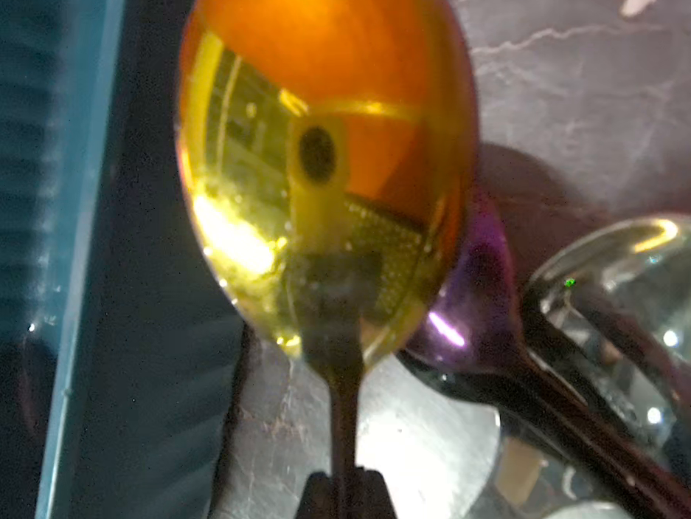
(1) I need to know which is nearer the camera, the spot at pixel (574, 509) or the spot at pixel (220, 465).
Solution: the spot at pixel (574, 509)
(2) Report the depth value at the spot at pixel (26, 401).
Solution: 24 centimeters
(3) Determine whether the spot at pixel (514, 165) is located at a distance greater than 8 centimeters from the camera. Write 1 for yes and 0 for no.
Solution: 1
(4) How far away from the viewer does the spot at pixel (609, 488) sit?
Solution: 10 centimeters
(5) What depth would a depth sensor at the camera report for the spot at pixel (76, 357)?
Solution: 11 centimeters
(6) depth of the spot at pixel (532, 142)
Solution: 11 centimeters
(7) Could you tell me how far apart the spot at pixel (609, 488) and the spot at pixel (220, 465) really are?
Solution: 13 centimeters
